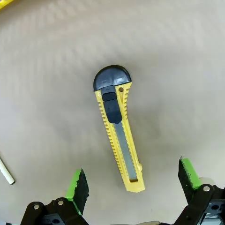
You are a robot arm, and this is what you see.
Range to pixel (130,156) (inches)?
Somewhere near 6.9 in.
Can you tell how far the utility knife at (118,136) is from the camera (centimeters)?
Depth: 16.9 cm.
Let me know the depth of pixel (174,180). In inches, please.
Its depth is about 7.4 in.
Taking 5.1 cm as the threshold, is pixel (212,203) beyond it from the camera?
Yes.
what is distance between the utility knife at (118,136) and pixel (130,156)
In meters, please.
0.026 m
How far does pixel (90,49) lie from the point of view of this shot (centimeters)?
I'd estimate 15.9 cm.
